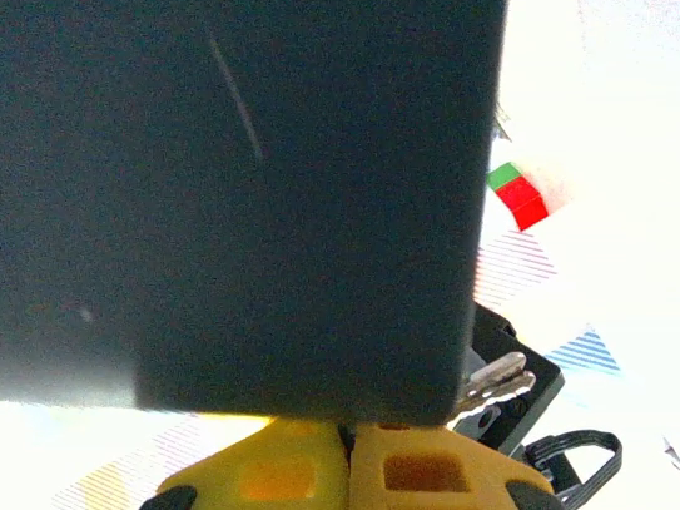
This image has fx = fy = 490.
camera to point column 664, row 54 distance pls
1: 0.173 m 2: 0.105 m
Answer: 1: 0.173 m
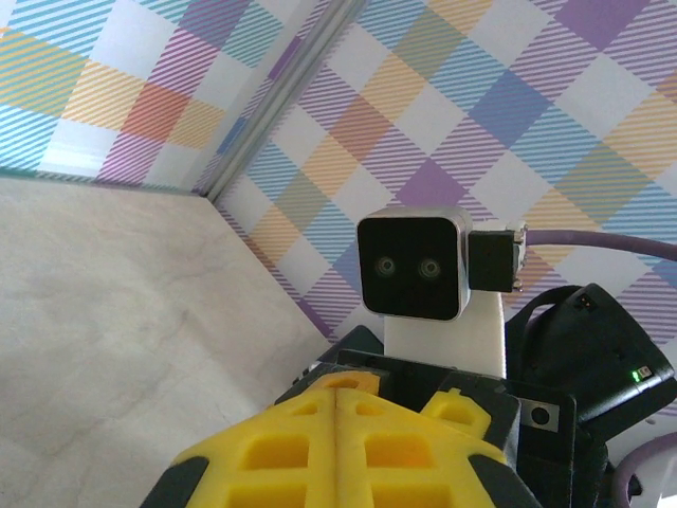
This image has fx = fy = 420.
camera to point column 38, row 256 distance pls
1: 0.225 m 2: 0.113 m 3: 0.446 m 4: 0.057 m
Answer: 3: 0.446 m
